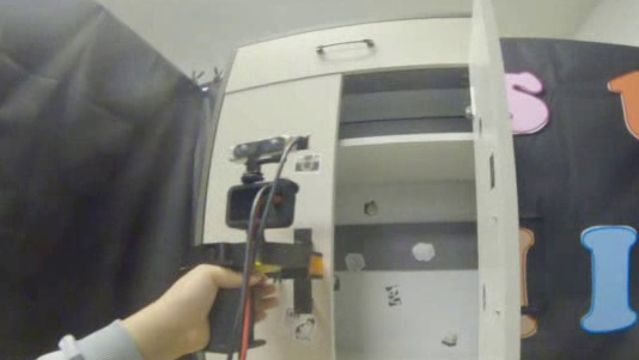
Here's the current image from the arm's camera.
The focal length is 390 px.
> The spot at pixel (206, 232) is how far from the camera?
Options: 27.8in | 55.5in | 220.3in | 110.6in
27.8in
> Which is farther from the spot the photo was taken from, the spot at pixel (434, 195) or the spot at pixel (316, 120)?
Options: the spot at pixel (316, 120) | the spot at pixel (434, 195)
the spot at pixel (434, 195)
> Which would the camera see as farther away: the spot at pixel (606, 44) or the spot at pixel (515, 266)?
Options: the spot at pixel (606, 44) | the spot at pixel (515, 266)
the spot at pixel (606, 44)
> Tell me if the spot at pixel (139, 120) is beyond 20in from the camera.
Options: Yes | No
Yes
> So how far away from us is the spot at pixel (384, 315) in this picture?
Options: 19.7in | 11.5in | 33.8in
33.8in
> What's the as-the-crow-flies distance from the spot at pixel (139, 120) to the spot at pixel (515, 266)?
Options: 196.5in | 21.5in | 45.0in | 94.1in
45.0in
